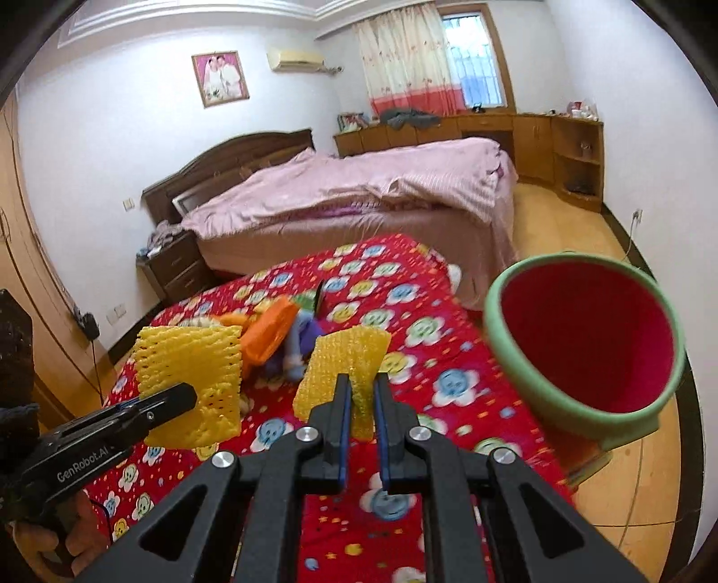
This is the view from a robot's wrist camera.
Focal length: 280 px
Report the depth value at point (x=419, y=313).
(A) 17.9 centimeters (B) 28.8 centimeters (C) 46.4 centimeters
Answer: B
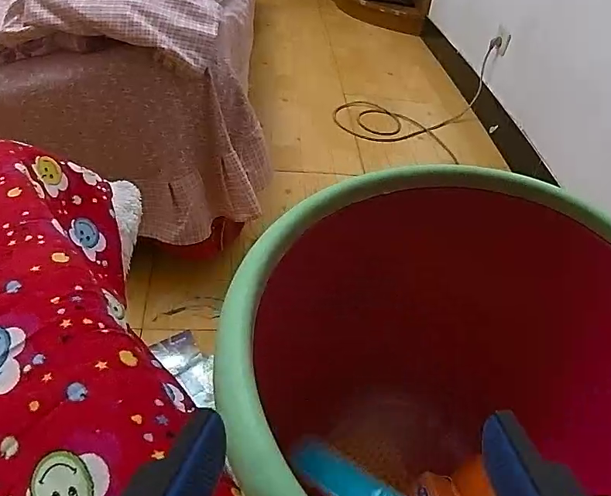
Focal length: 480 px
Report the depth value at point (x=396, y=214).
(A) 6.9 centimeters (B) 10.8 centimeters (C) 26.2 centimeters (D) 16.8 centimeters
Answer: C
